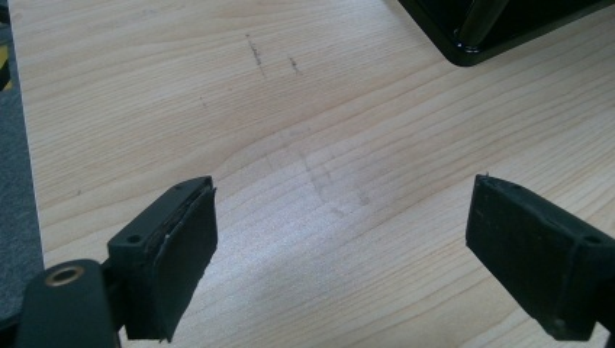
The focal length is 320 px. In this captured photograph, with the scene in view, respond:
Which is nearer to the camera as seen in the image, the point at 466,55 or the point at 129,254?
the point at 129,254

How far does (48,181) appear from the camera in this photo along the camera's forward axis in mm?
178

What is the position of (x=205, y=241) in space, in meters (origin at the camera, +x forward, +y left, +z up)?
(0.089, 0.029, -0.019)

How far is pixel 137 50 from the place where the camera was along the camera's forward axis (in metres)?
0.213

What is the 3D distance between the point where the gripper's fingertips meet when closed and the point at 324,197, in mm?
59

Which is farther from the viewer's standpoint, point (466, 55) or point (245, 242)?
point (466, 55)

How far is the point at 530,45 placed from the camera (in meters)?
0.210

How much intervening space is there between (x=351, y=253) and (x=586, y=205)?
0.131 meters

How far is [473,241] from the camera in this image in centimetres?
9.5

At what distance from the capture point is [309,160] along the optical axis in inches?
7.13

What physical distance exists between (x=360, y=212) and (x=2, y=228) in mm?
982

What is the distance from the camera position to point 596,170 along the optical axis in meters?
0.176

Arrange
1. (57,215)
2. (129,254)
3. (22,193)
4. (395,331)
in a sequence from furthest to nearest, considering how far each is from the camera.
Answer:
(22,193)
(57,215)
(395,331)
(129,254)

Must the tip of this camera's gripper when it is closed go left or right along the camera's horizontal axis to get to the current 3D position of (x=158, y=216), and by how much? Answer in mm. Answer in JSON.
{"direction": "left", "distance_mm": 45}

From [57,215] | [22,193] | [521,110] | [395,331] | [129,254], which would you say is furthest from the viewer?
[22,193]

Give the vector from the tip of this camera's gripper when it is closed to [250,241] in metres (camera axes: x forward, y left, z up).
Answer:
(0.051, 0.040, -0.028)

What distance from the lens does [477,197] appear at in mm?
92

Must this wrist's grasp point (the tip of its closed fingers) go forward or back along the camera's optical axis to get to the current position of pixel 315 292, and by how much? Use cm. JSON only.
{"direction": "forward", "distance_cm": 4.1}

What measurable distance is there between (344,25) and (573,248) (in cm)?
19.8

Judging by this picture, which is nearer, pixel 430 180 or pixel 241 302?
pixel 241 302

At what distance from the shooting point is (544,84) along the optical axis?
19.8cm

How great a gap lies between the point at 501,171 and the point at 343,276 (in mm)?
107

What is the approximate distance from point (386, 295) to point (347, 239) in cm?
3.2

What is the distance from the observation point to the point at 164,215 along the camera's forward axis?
7.4 centimetres

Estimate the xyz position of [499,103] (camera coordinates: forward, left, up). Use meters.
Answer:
(0.194, -0.119, 0.044)

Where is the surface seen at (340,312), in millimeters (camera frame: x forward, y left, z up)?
(151, -16, -67)

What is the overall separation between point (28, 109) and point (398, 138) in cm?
23.0
